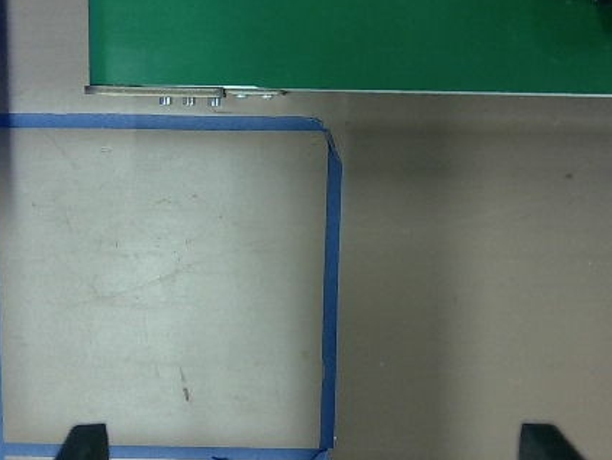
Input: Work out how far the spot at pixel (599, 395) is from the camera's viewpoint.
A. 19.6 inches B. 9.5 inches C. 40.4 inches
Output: A
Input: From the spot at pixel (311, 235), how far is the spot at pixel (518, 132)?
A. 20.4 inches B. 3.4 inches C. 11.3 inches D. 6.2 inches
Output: D
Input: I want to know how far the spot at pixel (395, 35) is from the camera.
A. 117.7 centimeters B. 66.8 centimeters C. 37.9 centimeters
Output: C
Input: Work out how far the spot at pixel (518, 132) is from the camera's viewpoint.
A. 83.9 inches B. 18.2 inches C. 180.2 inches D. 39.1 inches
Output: B
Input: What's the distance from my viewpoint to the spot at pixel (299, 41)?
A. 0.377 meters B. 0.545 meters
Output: A
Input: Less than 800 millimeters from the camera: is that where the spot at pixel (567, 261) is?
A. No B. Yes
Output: B
